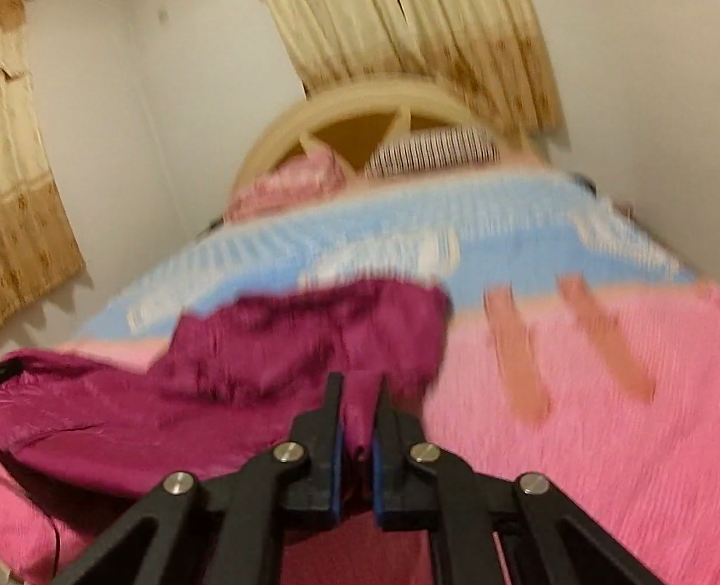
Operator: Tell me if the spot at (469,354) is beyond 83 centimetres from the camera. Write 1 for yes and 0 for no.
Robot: 0
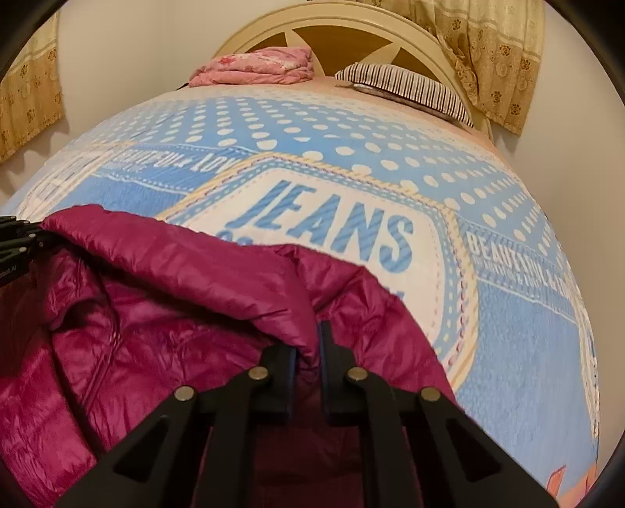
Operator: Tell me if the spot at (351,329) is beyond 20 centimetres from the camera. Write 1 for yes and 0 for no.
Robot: 0
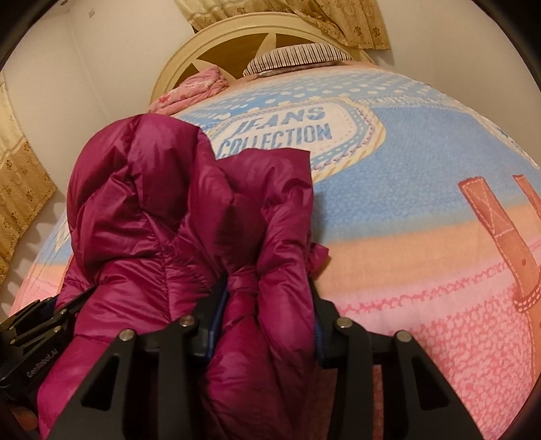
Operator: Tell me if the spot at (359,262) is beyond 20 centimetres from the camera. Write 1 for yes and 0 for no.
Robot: 0
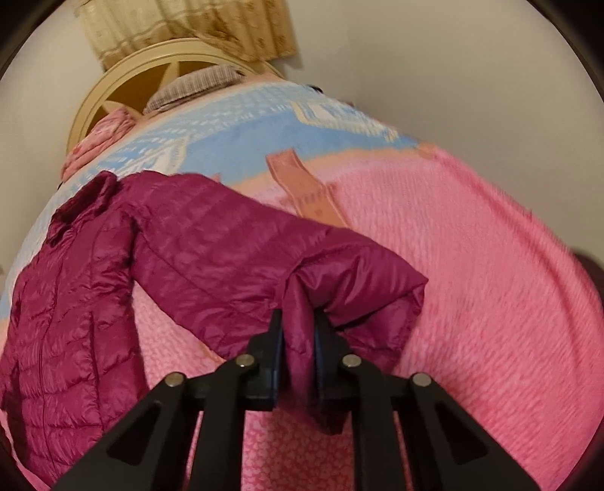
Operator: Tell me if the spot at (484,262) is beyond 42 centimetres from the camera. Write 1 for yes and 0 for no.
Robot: 0
